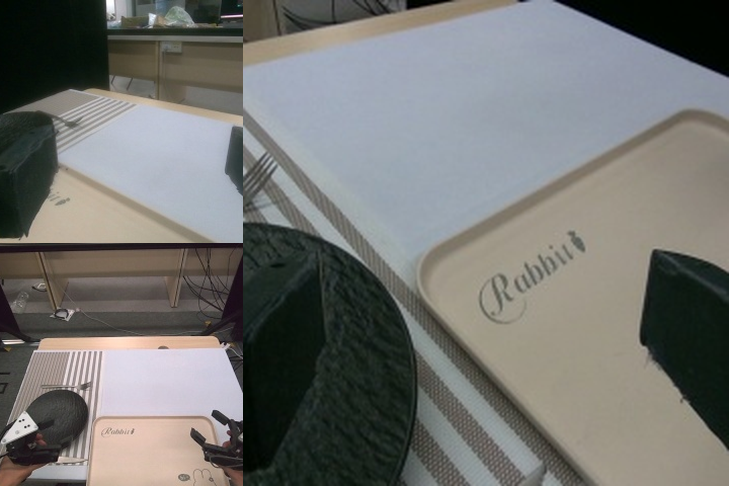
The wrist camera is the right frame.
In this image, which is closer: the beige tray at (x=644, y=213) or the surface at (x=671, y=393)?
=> The surface at (x=671, y=393).
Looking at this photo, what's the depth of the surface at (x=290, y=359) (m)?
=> Around 0.074 m.
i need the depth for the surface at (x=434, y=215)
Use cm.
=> Around 32.3 cm.
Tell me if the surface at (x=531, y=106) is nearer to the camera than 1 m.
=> Yep.
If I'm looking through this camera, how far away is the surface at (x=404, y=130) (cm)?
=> Around 39.2 cm.
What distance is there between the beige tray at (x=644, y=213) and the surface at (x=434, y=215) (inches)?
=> Around 6.5 in.
